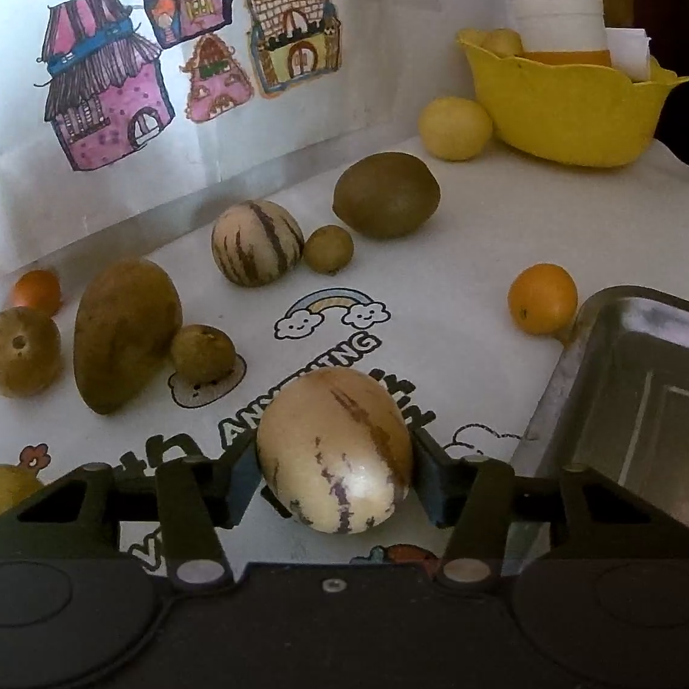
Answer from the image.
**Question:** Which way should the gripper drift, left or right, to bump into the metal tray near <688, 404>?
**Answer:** right

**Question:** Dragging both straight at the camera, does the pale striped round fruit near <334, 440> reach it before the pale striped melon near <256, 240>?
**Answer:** yes

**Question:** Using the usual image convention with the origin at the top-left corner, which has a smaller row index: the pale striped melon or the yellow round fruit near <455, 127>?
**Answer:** the yellow round fruit

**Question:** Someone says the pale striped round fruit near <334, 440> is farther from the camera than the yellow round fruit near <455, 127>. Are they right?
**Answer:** no

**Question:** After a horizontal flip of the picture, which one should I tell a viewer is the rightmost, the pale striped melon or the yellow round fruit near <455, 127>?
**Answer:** the pale striped melon

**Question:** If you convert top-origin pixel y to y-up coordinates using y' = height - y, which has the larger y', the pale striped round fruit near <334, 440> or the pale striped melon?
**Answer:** the pale striped melon

